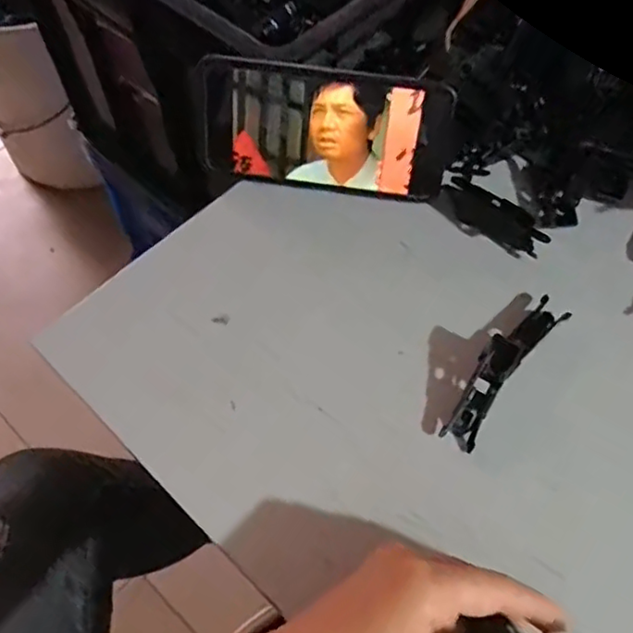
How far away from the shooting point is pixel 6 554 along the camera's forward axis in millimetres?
444

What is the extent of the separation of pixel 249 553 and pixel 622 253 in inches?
11.93

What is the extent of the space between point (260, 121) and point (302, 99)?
0.033 metres

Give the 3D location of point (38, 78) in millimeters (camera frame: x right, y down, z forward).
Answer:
(-481, -412, 1075)

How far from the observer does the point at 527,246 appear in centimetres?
41.5

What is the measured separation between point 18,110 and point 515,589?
1137 mm

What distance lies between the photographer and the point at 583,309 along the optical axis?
39.2 cm

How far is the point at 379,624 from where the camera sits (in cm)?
25.9

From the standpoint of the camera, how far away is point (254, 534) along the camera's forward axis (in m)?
0.325

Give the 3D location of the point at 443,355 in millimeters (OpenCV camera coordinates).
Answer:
(78, 24, 383)

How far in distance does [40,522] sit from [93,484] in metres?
0.044

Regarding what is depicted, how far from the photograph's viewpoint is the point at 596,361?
376mm

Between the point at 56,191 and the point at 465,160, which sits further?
the point at 56,191

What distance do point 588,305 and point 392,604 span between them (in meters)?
0.232

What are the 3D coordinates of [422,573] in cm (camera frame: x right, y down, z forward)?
(4.5, 10.8, 26.1)

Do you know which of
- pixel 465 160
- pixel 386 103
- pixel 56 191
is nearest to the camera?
pixel 386 103

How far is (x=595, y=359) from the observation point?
14.80 inches

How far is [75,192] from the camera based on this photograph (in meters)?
1.100

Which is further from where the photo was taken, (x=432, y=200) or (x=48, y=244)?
(x=48, y=244)

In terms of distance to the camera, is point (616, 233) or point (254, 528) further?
point (616, 233)

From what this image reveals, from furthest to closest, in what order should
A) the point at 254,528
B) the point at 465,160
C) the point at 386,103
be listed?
1. the point at 465,160
2. the point at 386,103
3. the point at 254,528

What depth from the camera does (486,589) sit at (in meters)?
0.271

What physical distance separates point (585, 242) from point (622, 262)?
0.089ft
